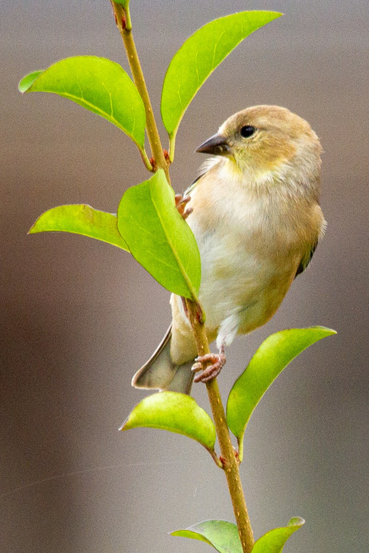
Q: Estimate the distance between the camera and the plant stem at 192,306.
A: 24.1 centimetres
